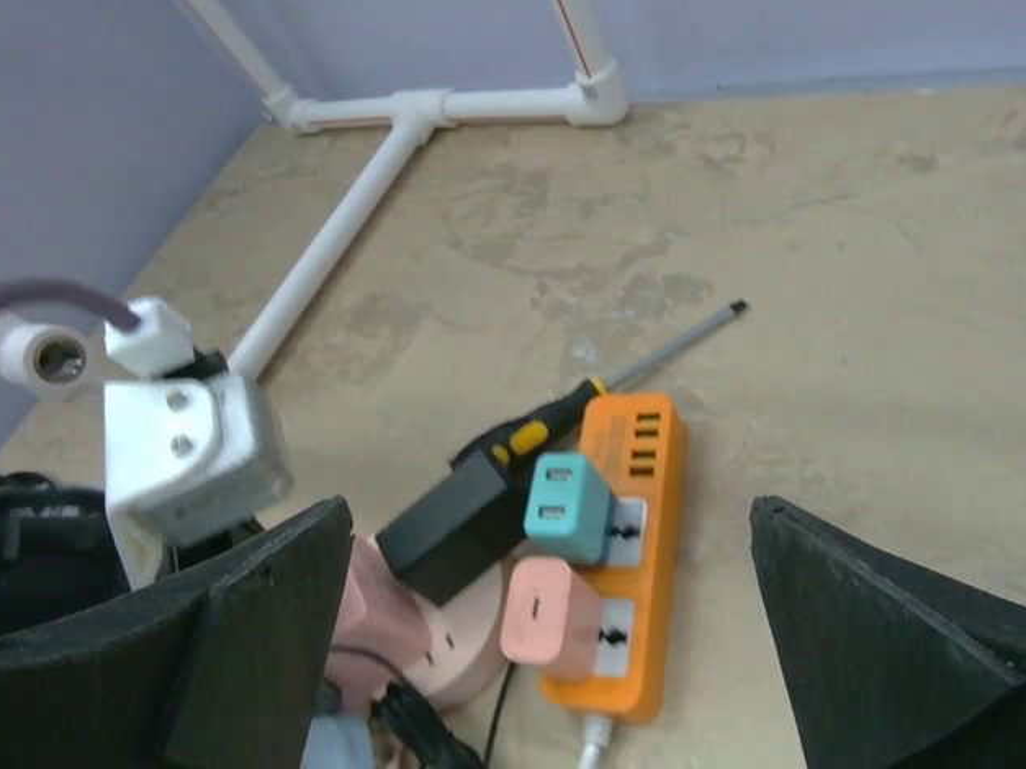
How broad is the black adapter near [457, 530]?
0.049m
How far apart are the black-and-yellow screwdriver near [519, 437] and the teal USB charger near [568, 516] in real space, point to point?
0.100m
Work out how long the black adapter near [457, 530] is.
0.069m
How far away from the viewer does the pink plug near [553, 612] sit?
0.287m
